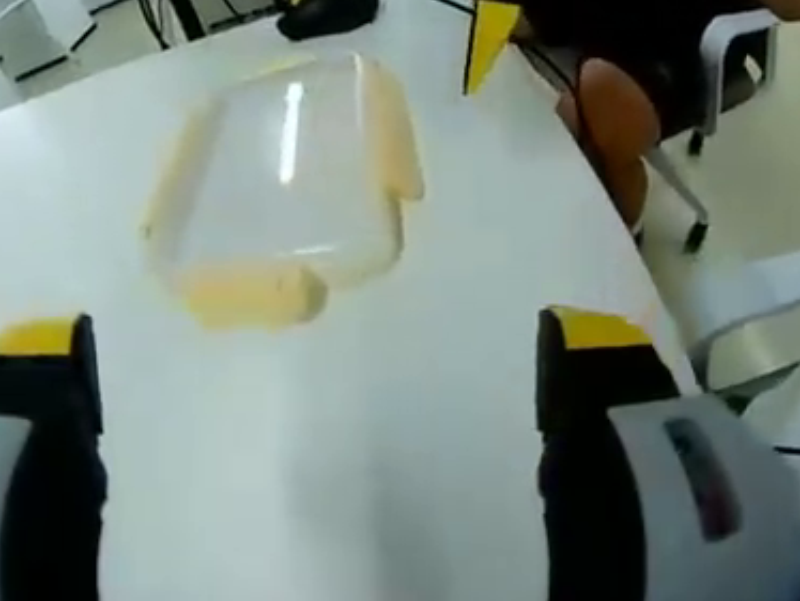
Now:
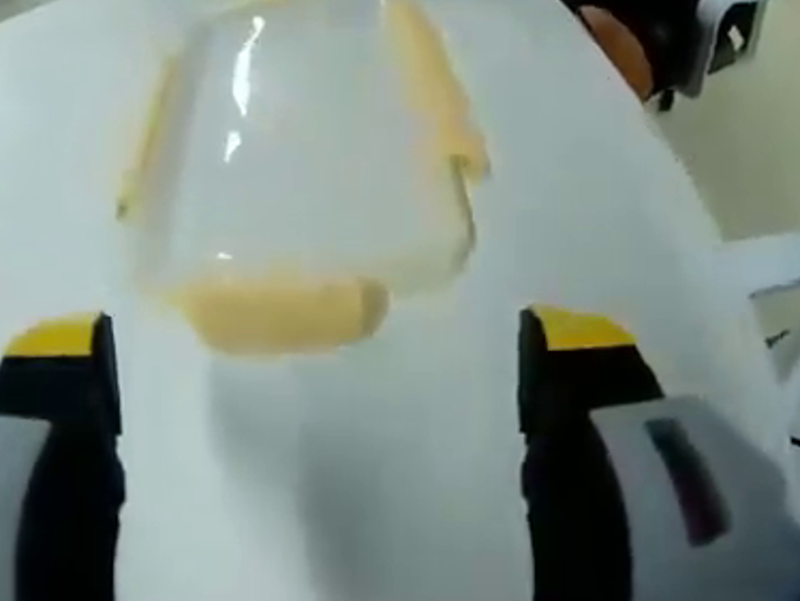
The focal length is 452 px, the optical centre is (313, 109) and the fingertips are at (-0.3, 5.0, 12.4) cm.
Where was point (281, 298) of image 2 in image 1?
[248, 291]
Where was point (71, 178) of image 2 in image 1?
[109, 212]
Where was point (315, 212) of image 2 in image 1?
[286, 231]
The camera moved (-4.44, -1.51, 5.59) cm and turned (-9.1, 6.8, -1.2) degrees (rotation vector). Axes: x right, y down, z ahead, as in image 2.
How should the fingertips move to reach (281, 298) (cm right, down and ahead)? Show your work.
Same point in image 1: (248, 291)
Lens distortion: small
With the camera's turn undone = (248, 291) rotated by (9.1, -6.8, 1.2) degrees = (194, 213)
Shift in x = 194 - 281 = -87 px
Pixels from centre = 194 - 313 = -119 px
Depth = (focal length * move right - pixels from centre * move ahead) / shift = (452 * (-4.44) - (-119) * 5.59) / (-87) = (-2006.88 - (-665.21)) / (-87) = -1341.67 / (-87) = 15.4 cm
Right of the camera ~ -1.2 cm
Down from the camera ~ 6.9 cm
Offset = (right, down, depth) - fingertips = (-1.2, 6.9, 15.4) - (-0.3, 5.0, 12.4) = (-0.9, 1.9, 3.0) cm
Between the fingers? no
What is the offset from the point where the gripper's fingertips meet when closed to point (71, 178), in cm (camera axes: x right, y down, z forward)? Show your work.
Same point in image 1: (109, 212)
Lens distortion: too large to triangulate
Depth ~ 22.7 cm
Right of the camera ~ -13.6 cm
Down from the camera ~ 3.9 cm
Offset = (right, down, depth) - fingertips = (-13.6, 3.9, 22.7) - (-0.3, 5.0, 12.4) = (-13.3, -1.1, 10.3) cm
Between the fingers? no
